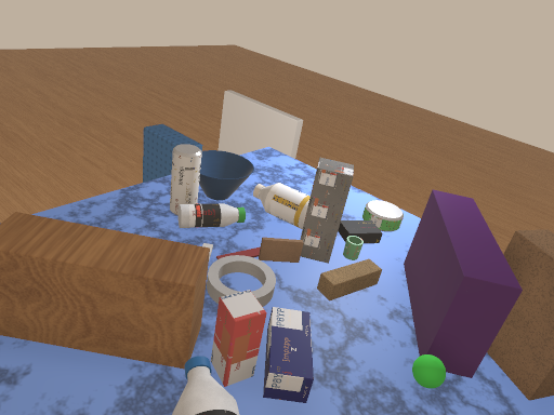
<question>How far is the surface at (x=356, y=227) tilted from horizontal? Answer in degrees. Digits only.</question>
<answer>1</answer>
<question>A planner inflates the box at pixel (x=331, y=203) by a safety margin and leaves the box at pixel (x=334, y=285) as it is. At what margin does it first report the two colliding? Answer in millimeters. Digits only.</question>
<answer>48</answer>
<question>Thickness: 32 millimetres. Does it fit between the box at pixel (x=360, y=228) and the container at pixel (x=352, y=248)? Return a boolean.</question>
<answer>False</answer>
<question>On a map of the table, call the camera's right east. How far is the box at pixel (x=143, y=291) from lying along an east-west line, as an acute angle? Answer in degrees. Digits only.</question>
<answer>5</answer>
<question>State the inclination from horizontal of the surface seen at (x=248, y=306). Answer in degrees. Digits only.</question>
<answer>0</answer>
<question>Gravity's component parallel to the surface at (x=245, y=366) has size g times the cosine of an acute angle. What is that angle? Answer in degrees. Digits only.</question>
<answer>0</answer>
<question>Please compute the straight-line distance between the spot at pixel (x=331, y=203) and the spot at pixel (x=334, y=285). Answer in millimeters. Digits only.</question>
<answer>140</answer>
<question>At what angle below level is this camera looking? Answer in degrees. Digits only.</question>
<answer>29</answer>
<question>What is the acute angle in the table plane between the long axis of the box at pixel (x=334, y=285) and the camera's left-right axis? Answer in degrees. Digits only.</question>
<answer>33</answer>
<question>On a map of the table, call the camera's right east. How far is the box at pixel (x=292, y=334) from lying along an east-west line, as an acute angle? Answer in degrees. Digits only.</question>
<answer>88</answer>
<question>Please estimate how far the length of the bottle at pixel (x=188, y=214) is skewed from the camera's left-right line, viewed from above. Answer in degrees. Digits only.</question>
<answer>18</answer>
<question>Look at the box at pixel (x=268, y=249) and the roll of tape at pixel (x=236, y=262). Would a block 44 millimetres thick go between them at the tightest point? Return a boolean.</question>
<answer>False</answer>
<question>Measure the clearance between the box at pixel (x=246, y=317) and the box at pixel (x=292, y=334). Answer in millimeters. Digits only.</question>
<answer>14</answer>
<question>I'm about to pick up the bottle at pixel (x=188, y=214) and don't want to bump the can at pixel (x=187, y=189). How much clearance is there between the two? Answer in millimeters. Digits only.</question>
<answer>8</answer>
